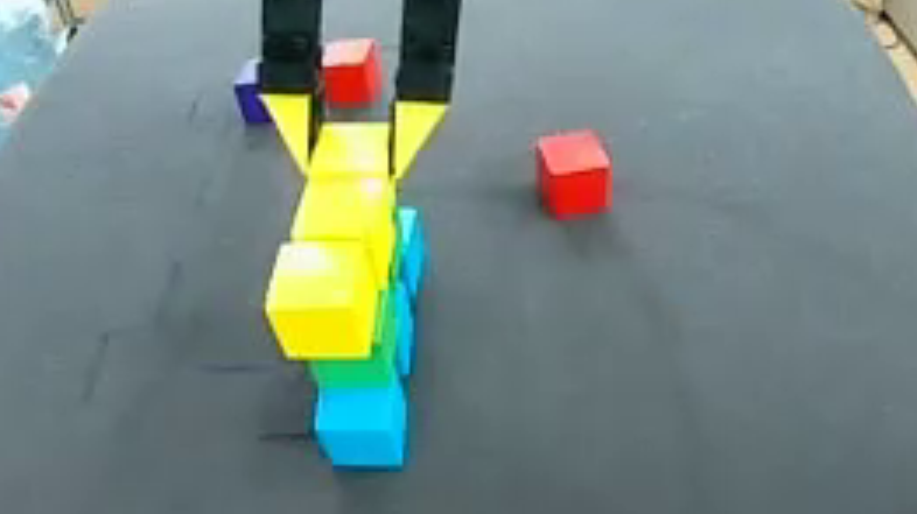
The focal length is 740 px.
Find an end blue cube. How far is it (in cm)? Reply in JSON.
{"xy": [355, 417], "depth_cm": 27.5}
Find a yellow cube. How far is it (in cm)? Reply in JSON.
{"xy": [327, 291], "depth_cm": 23.9}
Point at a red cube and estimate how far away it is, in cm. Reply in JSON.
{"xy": [575, 162], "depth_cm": 36.0}
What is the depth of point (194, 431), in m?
0.306
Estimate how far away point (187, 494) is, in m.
0.289
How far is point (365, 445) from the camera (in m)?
0.284
